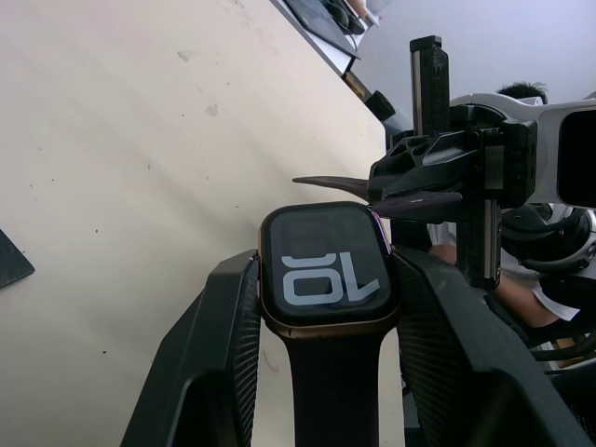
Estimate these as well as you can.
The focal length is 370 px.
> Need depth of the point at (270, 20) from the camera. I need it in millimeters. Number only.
541
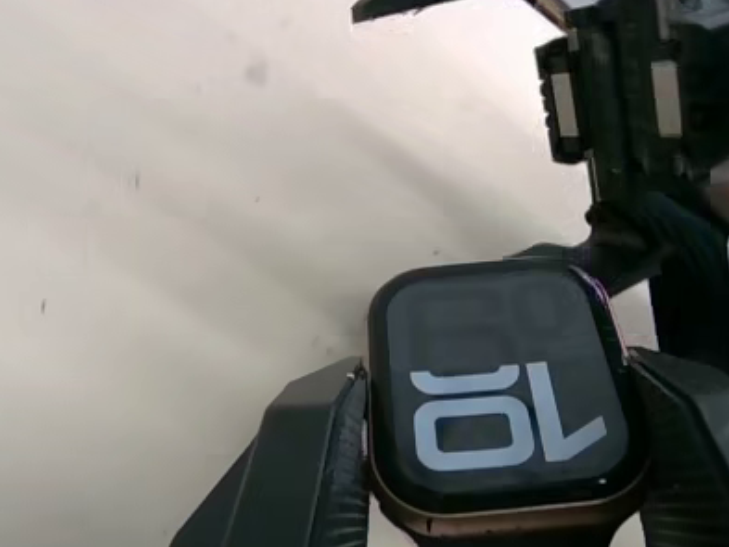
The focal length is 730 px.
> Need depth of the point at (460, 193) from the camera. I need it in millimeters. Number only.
315
